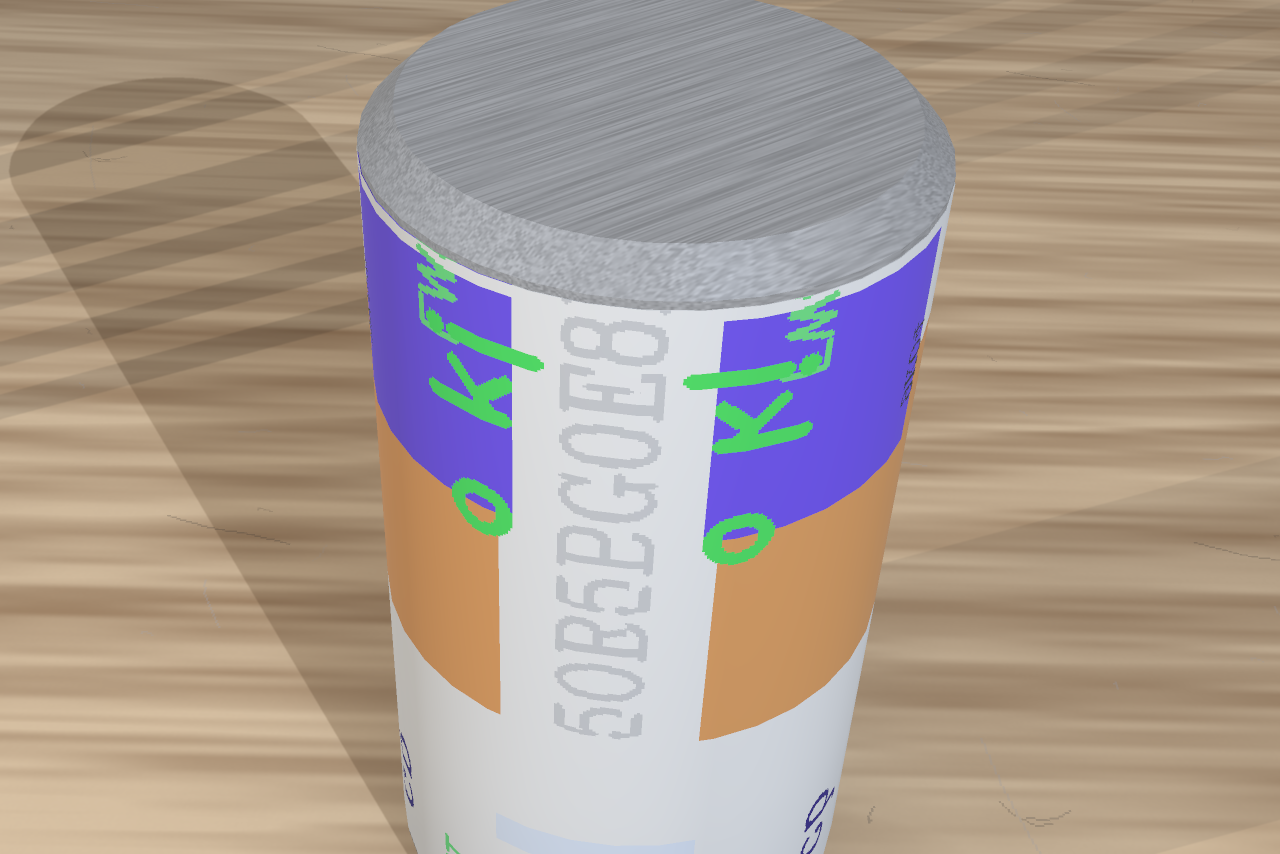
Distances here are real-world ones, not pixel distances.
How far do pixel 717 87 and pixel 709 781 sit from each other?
0.085 meters

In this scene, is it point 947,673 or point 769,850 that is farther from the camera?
point 947,673

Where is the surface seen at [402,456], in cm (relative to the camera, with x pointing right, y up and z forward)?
(-2.7, -0.3, 18.7)

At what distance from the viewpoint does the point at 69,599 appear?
0.283 metres

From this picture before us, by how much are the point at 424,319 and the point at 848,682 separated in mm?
80

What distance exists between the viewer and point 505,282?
0.158m

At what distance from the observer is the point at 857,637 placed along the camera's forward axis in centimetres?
20.8

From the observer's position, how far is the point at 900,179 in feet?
0.548

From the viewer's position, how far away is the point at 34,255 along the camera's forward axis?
1.196ft

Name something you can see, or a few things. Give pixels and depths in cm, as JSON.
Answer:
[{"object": "can", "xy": [640, 413], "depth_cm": 16.3}]

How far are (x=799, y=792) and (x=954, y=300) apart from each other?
176 mm

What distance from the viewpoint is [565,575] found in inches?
7.07

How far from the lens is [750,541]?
0.178m

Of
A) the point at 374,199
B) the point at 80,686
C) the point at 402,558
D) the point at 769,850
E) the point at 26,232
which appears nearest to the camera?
the point at 374,199

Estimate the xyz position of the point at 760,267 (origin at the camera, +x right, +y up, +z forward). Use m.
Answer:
(0.012, 0.015, 0.157)

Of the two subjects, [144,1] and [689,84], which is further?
[144,1]

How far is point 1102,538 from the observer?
0.307 metres

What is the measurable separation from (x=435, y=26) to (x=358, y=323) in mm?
145
